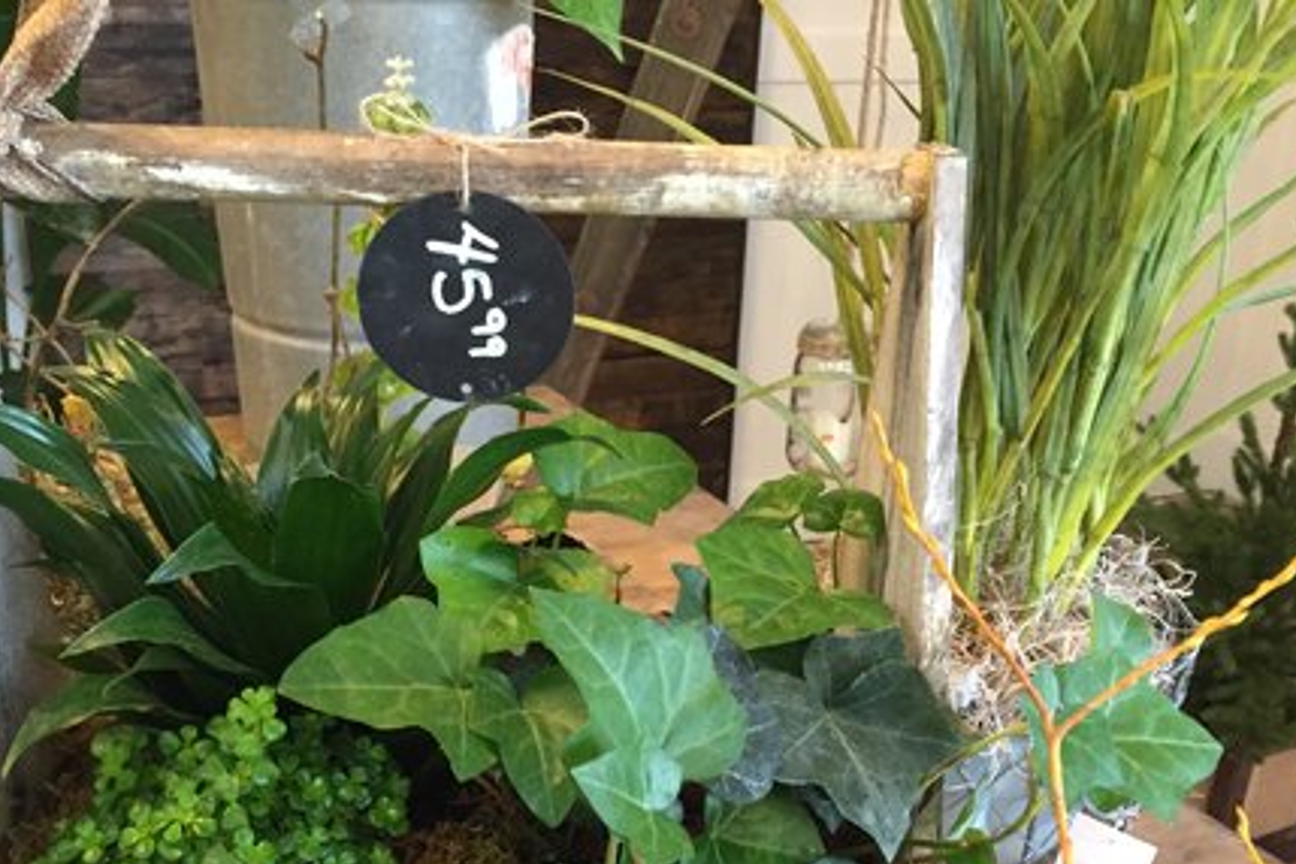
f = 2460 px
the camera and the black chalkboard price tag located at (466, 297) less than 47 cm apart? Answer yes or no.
no
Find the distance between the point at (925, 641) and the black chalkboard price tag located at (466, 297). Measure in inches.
about 7.8 in
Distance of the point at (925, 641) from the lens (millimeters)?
about 857 mm
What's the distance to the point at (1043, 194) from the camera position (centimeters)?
about 95.7 cm
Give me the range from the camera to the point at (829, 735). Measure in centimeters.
about 82.0 cm
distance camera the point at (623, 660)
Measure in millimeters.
about 770 mm
